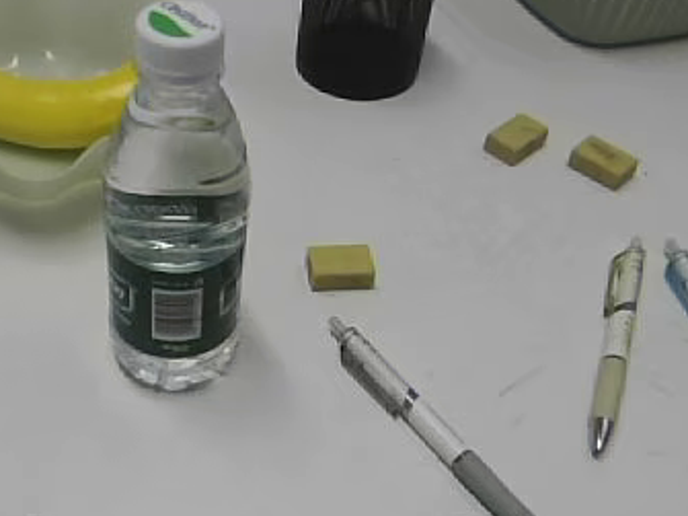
Question: If the bottle near (175, 167) were nudged slightly to the left in the image, would the gap between it and the olive-yellow eraser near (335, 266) in the photo shrink?
Answer: No

Question: Tap the bottle near (175, 167) on its right side, camera view. Does the bottle near (175, 167) end up farther or closer, relative to the grey-white pen near (364, 362)?
Answer: Farther

Question: If the grey-white pen near (364, 362) were pushed straight toward the beige pen near (627, 266), which way would it move from the camera's view, left or right?
Answer: Right

Question: Suppose the beige pen near (627, 266) gets towed away from the olive-yellow eraser. Which side of the beige pen near (627, 266) is at the front, right or left?
Answer: Right

Question: Does a band rising from the image's bottom edge touch the beige pen near (627, 266) before it touches the bottle near (175, 167)?
Answer: Yes

